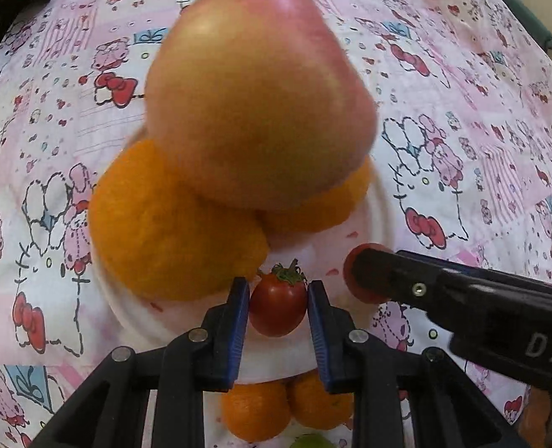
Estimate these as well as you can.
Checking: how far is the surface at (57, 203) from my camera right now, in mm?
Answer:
144 mm
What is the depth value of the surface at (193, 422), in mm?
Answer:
45 mm
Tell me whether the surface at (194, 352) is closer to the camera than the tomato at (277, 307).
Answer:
yes
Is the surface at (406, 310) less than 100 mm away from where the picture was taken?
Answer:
no
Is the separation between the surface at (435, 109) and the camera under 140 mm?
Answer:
no
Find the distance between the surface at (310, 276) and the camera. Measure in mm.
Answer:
169 mm
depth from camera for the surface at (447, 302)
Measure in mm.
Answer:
65 mm
